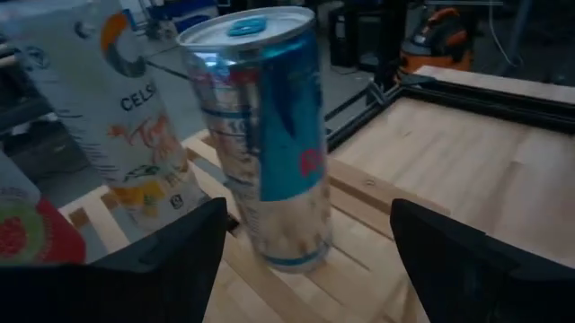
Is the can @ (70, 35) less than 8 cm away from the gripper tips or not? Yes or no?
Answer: no
